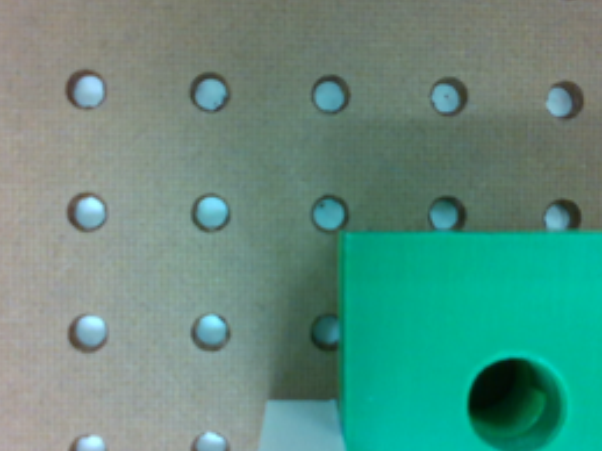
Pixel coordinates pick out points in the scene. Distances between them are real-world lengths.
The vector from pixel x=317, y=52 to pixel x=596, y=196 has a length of 68 mm.
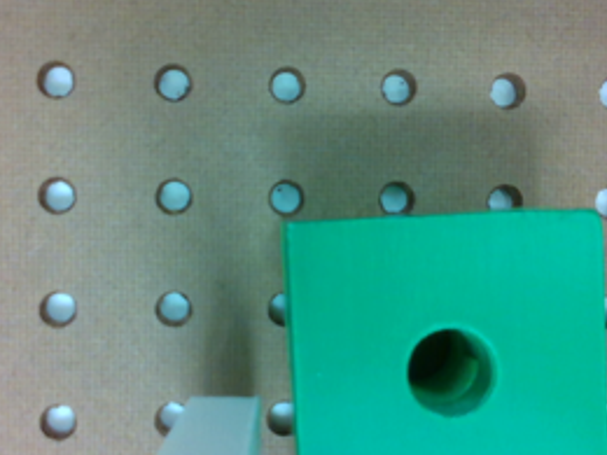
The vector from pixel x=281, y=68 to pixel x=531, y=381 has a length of 84 mm.
